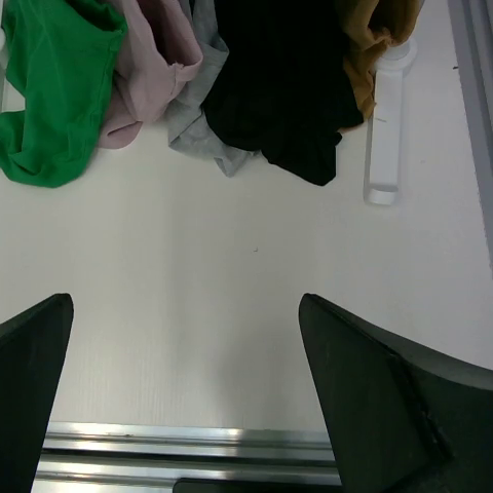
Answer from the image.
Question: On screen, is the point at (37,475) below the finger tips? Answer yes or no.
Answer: Yes

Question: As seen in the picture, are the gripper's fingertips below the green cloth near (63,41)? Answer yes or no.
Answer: Yes

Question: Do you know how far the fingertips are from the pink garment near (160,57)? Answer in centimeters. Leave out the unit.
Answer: 25.9

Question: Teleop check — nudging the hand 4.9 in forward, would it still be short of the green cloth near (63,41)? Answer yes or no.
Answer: Yes

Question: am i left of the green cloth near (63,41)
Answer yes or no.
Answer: No

